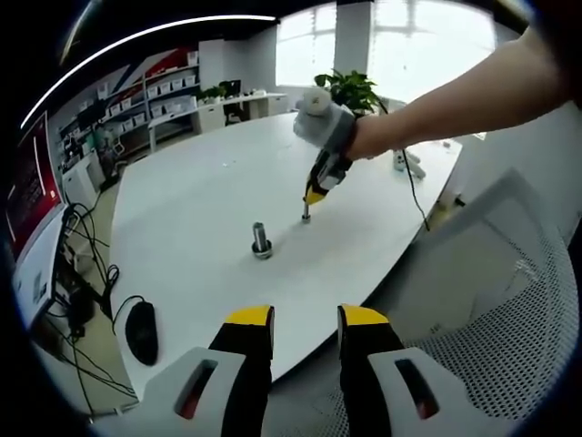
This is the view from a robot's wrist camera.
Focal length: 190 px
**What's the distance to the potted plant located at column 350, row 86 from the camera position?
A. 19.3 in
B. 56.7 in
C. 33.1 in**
C.

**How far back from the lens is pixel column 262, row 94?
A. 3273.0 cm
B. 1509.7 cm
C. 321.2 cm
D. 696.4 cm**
C.

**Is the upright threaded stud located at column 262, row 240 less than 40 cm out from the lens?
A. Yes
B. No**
A.

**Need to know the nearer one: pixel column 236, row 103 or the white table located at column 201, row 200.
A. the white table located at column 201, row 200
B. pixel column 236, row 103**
A.

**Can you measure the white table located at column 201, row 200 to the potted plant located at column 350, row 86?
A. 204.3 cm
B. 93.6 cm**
B.

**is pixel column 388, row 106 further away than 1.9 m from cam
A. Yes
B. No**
B.

